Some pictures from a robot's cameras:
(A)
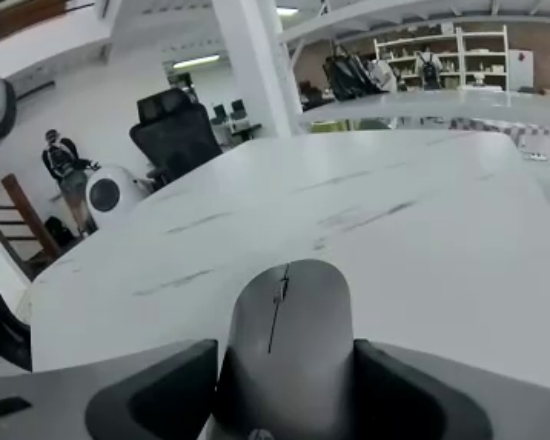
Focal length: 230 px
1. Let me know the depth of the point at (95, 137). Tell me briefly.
Its depth is about 123.9 inches.
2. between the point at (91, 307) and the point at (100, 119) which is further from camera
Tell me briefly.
The point at (100, 119) lies farther out.
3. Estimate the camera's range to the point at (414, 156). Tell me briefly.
Roughly 12.6 inches.
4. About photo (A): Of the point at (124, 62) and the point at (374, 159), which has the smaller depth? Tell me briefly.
Looks like the point at (374, 159).
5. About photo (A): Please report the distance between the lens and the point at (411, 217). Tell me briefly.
Roughly 7.9 inches from the viewpoint.
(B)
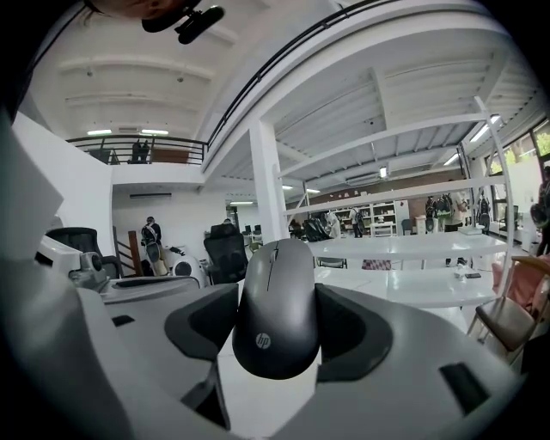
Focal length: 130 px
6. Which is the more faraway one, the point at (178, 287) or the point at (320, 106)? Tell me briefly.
That's the point at (320, 106).
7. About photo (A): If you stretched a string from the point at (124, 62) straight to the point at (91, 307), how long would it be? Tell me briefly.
Somewhere around 181.6 inches.
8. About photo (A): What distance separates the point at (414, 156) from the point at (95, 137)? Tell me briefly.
That's roughly 172.1 inches.
